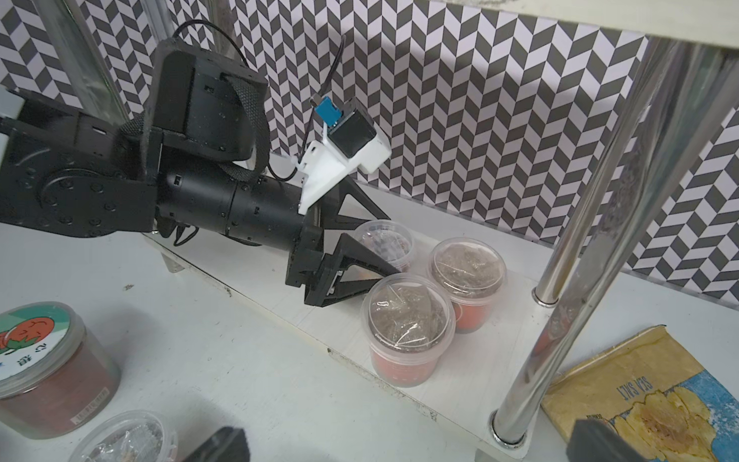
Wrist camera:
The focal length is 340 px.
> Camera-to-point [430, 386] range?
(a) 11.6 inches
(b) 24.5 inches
(a)
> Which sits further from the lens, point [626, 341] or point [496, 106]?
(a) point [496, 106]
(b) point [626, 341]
(a)
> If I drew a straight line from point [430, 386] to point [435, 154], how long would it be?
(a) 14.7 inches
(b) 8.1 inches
(a)
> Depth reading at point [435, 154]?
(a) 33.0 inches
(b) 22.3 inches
(b)
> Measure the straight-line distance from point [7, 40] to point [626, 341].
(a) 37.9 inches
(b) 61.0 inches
(a)
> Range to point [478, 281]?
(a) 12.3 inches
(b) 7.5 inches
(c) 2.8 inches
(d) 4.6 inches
(a)
